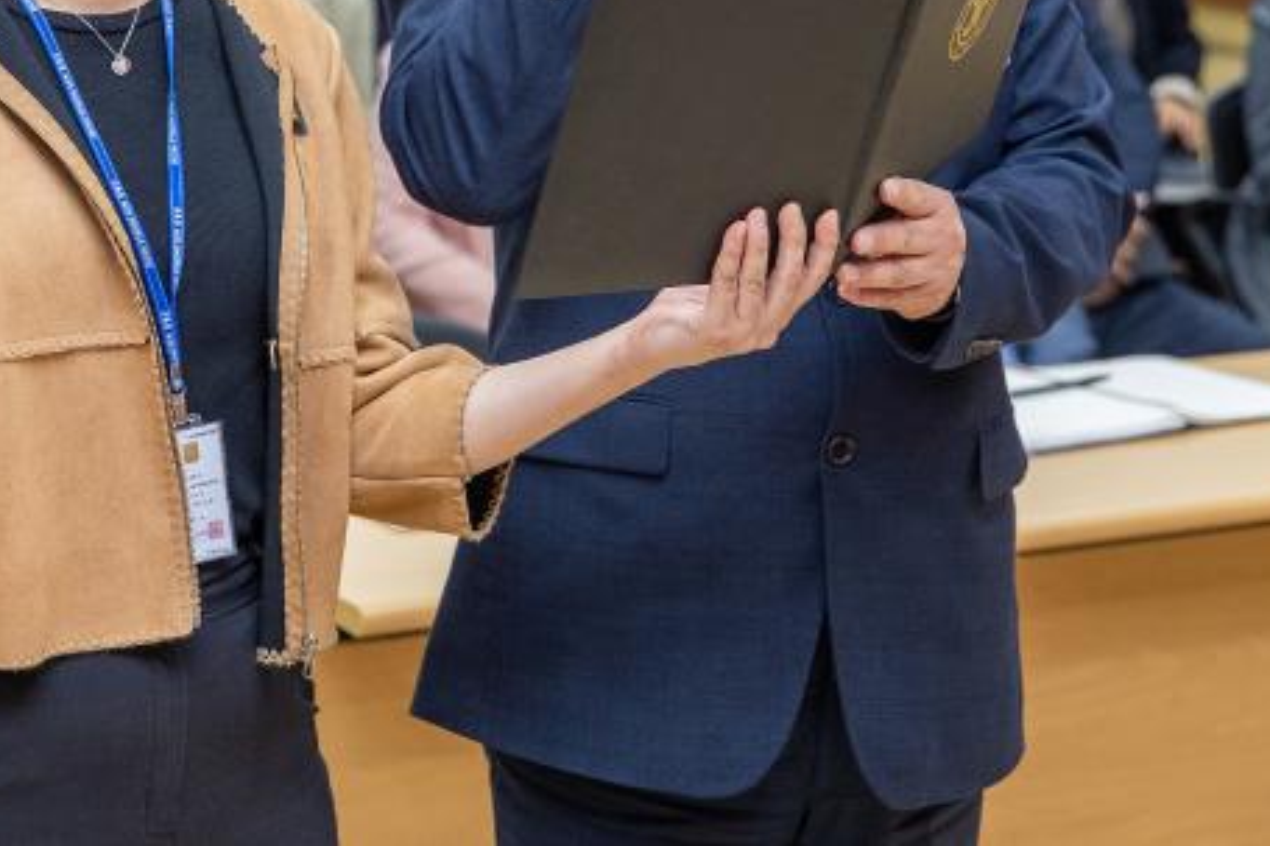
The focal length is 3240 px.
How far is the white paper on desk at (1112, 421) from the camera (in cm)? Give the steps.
Opposite edges: (1022, 446), (1184, 420)
True size ≈ 18.0 cm
Apparent size = √((1184 - 1022)² + (446 - 420)²) = 164 px
Distance = focal length · true size / apparent size = 3240 · 18.0 / 164 = 355.6 cm
